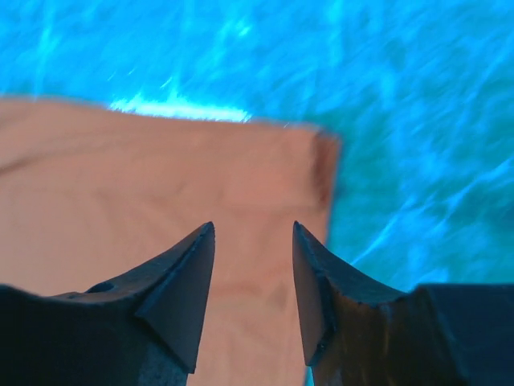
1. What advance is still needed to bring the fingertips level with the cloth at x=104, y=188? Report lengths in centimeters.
8.3 centimetres.
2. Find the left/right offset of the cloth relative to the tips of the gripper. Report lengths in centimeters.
Left: 12.4 centimetres.
